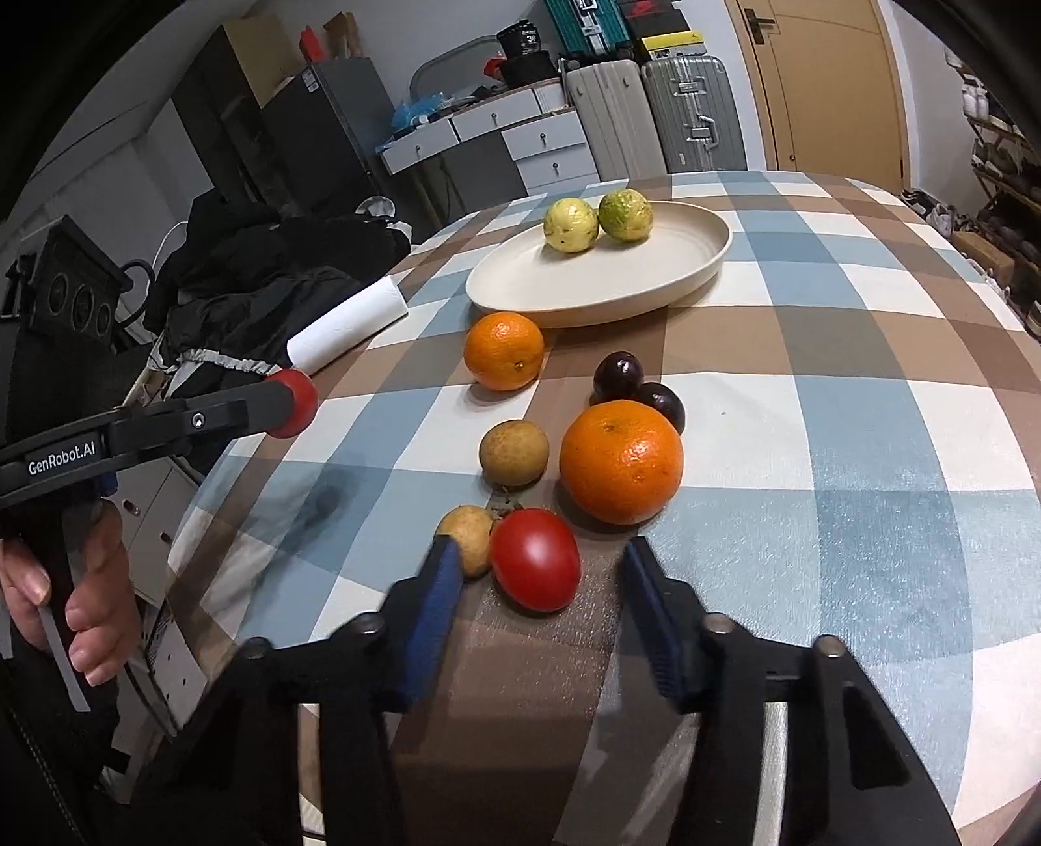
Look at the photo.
(1) Width across the smaller red tomato at (535, 567), please.
Solution: 0.028 metres
(2) Let me check the distance from the small brown fruit at (466, 541) to the smaller red tomato at (535, 567).
Solution: 0.029 metres
(3) Could you estimate how far the small brown fruit at (466, 541) is from the camera?
Solution: 0.133 metres
